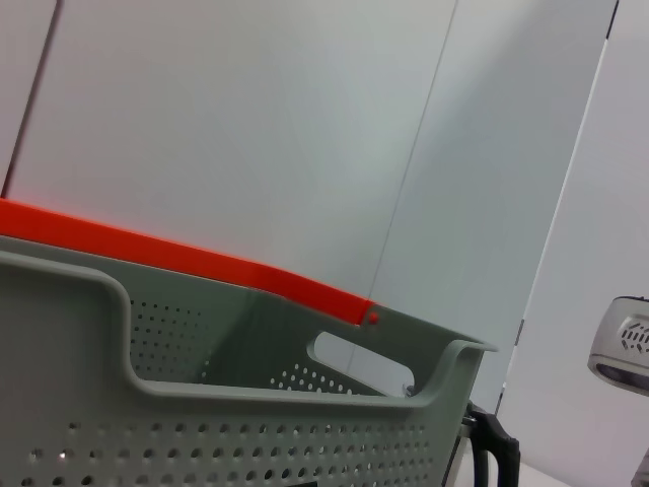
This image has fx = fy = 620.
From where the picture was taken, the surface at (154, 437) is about 0.232 meters away.
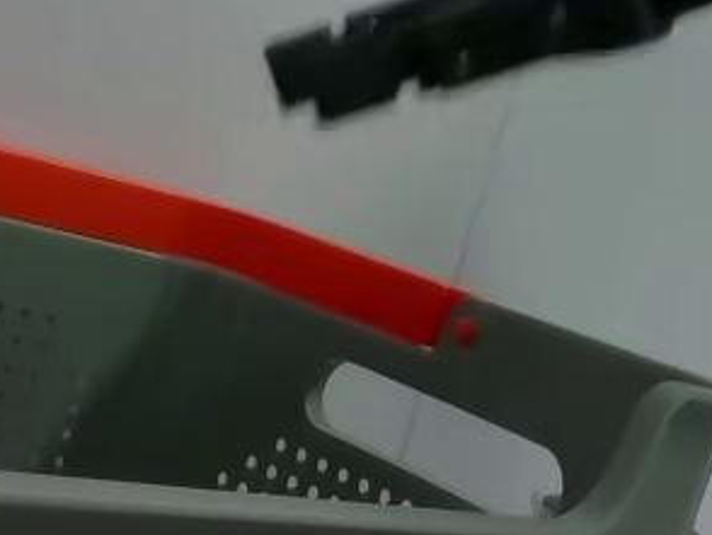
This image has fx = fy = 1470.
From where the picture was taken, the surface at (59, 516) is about 0.240 meters away.
